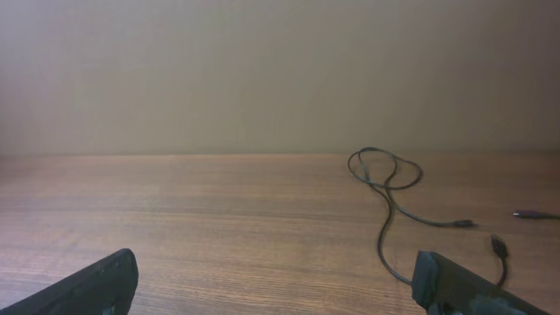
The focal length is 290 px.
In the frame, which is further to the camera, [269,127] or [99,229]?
[269,127]

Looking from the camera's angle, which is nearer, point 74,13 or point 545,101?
point 545,101

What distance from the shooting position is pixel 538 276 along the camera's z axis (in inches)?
11.84

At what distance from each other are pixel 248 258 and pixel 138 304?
5.11 inches

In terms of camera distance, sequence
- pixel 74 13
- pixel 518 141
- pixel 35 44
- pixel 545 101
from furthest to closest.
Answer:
pixel 35 44 → pixel 74 13 → pixel 518 141 → pixel 545 101

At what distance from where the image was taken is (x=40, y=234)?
0.448 m

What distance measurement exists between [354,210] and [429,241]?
108 millimetres

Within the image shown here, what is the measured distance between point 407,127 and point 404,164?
0.083 metres

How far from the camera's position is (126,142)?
2.365 ft

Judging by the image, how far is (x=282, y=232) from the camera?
0.403 metres

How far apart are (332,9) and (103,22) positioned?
467mm

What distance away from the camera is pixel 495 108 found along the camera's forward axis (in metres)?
0.537

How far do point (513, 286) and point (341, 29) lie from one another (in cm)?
45.1

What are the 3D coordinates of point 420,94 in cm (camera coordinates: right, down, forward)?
(26.6, -11.9, 55.3)

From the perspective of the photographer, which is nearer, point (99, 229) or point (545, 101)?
point (99, 229)

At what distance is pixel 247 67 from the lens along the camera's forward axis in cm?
59.0

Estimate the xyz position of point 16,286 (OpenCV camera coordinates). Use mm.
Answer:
(-321, 158, 354)

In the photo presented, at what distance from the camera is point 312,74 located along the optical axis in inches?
22.54

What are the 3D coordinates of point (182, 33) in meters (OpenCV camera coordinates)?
(-0.196, -0.248, 0.583)

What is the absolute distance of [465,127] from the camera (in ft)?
1.841

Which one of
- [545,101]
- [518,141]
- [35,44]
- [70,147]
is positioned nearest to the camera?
[545,101]

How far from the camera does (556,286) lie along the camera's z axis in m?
0.289

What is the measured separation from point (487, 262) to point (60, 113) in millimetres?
901
